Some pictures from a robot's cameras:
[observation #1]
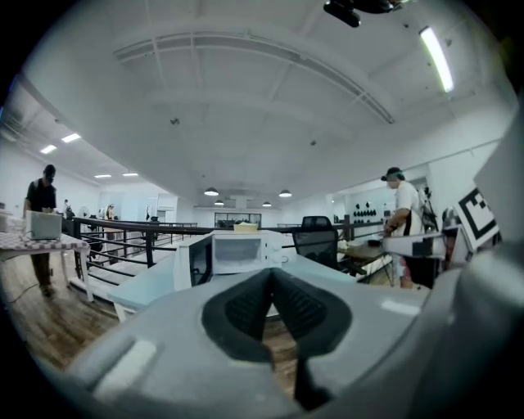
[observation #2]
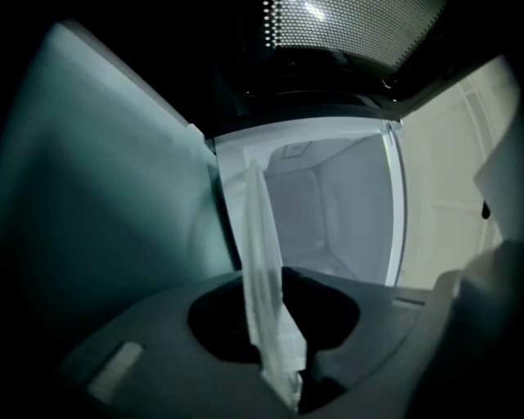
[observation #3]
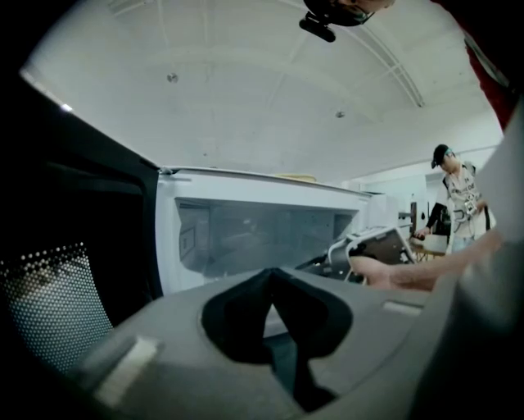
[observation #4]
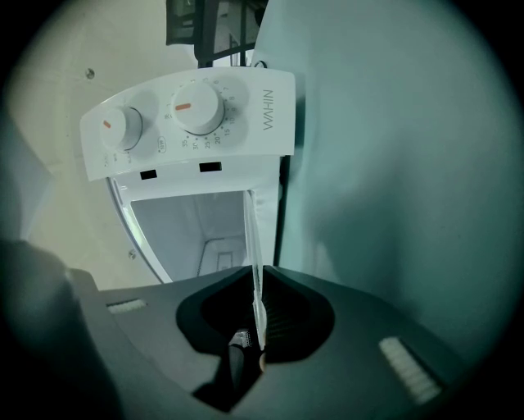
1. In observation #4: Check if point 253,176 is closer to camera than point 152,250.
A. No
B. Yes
B.
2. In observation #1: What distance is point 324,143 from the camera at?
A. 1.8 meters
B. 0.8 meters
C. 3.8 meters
C.
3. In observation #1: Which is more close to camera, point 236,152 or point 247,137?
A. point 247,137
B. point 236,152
A.
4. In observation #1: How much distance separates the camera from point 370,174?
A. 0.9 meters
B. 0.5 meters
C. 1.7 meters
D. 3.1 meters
D.
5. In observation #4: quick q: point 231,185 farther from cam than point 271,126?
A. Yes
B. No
A.
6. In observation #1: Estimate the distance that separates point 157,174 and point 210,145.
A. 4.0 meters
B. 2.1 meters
B.
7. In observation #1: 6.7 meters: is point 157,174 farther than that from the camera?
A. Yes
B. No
B.
